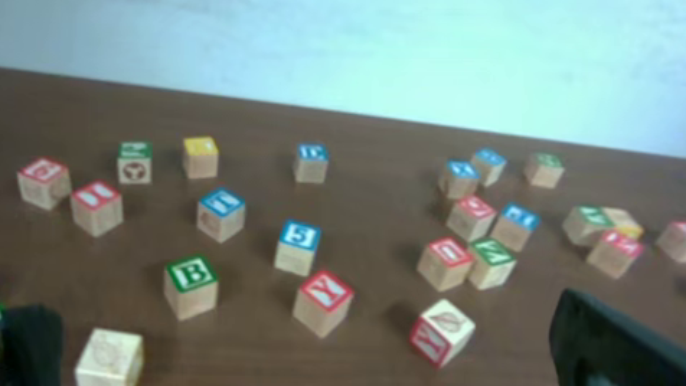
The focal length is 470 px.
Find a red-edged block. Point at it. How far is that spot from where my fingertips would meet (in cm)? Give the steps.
Where the fingertips would meet: pixel (286, 327), depth ≈ 9.5 cm
Red-edged block: pixel (324, 293), depth ≈ 34.3 cm
Ahead = object depth − fingertip depth = 34.3 − 9.5 = 24.8 cm
Right of the fingertips ≈ 2.6 cm
Down from the fingertips ≈ 6.2 cm
Total distance = √(ahead² + right² + down²) = √(24.8² + 2.6² + 6.2²) = 25.7 cm
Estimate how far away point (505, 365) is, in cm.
34.9
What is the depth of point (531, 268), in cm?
44.5
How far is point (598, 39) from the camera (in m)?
0.604
